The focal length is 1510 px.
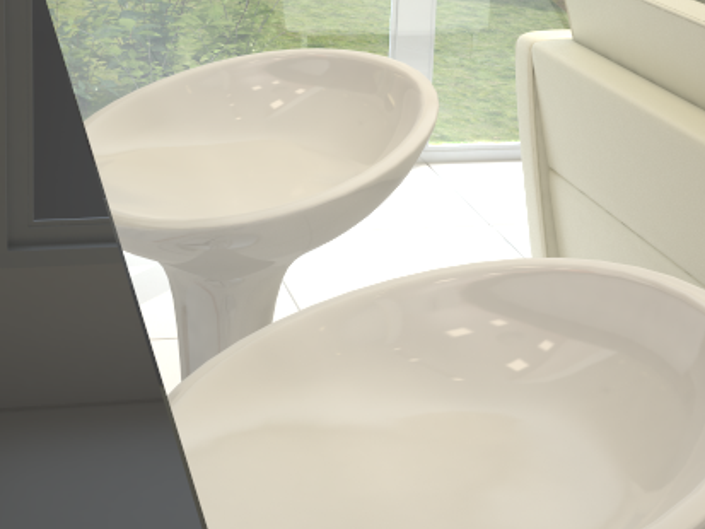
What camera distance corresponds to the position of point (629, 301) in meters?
1.17

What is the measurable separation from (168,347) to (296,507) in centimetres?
250

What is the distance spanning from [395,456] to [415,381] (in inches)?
4.2

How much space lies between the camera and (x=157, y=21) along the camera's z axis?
4666mm

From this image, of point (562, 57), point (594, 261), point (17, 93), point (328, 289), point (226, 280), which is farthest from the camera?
point (328, 289)

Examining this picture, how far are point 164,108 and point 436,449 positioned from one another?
86 cm

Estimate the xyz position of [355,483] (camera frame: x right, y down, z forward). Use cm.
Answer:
(0, 15, 110)

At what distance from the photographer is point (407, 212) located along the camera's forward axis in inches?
179

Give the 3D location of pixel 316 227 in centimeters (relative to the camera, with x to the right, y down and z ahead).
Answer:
(-4, -4, 158)

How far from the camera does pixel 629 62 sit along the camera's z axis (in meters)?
3.09

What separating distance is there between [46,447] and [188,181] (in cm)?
133

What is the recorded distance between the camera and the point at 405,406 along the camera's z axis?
1208 mm

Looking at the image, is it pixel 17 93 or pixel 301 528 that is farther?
pixel 301 528

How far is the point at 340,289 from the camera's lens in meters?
3.92

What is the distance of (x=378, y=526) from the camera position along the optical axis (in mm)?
1044

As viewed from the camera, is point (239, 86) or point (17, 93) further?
point (239, 86)

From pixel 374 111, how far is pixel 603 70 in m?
1.37

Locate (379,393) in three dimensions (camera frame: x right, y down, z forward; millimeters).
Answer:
(21, 101, 1223)

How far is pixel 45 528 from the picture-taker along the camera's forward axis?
390mm

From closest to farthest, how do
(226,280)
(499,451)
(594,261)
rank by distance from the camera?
(499,451), (594,261), (226,280)

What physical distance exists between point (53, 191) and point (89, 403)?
0.69 ft

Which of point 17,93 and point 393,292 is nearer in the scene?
point 17,93

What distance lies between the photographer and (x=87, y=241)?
23.3 inches
